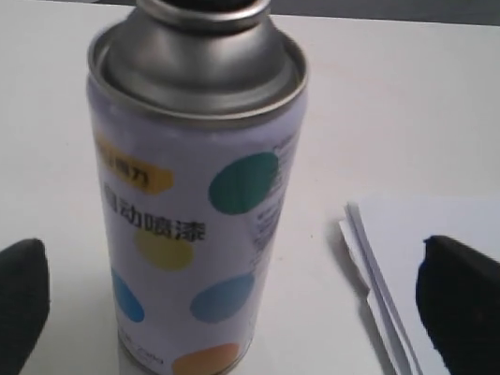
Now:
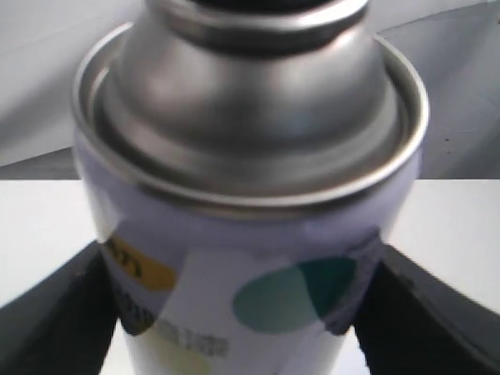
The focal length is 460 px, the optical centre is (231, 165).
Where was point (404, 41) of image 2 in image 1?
out of view
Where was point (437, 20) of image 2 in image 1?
out of view
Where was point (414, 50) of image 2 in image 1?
out of view
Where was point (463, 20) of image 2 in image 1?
out of view
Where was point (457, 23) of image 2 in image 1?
out of view
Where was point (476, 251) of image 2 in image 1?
out of view
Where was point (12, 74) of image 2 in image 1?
out of view
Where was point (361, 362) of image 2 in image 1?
on the gripper
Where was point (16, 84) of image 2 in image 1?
out of view
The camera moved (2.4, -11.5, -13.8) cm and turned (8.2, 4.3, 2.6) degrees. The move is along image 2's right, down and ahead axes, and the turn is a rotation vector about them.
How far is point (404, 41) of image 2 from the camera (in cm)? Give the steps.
Match in image 1: out of view, so can't triangulate
Depth by eye: about 80.6 cm
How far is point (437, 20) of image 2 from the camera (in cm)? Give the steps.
Match in image 1: out of view, so can't triangulate
Depth by eye: about 79.0 cm
